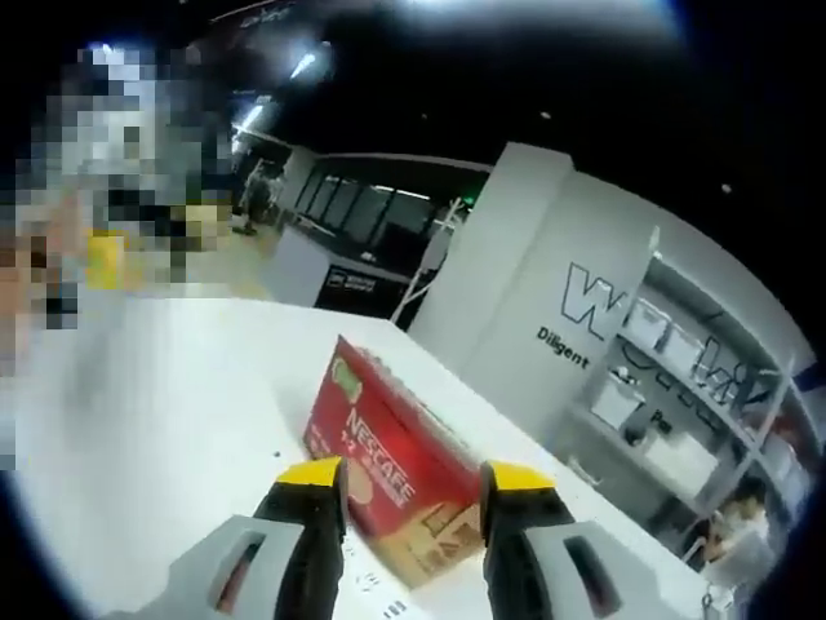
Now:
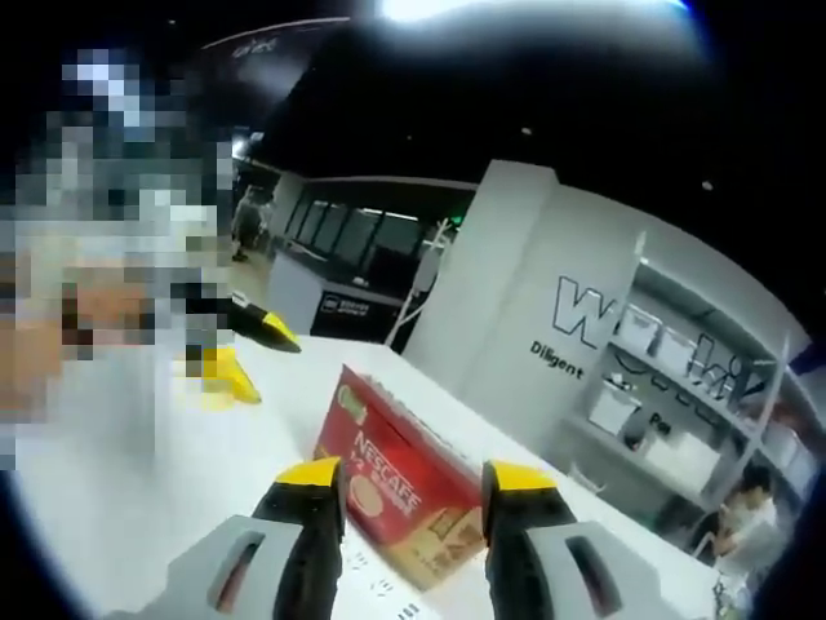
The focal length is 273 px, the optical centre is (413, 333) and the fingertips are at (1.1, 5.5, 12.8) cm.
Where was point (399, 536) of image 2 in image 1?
[390, 528]
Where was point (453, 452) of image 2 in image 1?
[453, 438]
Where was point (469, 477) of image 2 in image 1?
[468, 467]
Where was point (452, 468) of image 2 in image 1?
[450, 456]
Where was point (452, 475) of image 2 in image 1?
[450, 464]
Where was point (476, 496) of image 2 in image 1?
[475, 488]
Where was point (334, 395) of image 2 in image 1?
[328, 369]
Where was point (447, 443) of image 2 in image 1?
[447, 428]
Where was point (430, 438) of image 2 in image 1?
[428, 423]
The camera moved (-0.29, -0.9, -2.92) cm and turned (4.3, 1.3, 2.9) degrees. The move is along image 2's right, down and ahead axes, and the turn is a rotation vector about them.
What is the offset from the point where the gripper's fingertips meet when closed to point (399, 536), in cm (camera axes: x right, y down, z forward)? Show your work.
Match in image 1: (390, 528)
Lens distortion: too large to triangulate
Estimated depth ≈ 22.4 cm
Right of the camera ≈ -1.5 cm
Down from the camera ≈ 20.9 cm
Offset = (right, down, depth) - fingertips = (-1.5, 20.9, 22.4) - (1.1, 5.5, 12.8) = (-2.6, 15.4, 9.6) cm
Between the fingers? no
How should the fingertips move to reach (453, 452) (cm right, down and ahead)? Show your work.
Match in image 1: (453, 438)
Lens distortion: too large to triangulate
Estimated depth ≈ 21.5 cm
Right of the camera ≈ 3.4 cm
Down from the camera ≈ 10.1 cm
Offset = (right, down, depth) - fingertips = (3.4, 10.1, 21.5) - (1.1, 5.5, 12.8) = (2.3, 4.6, 8.7) cm
Between the fingers? no
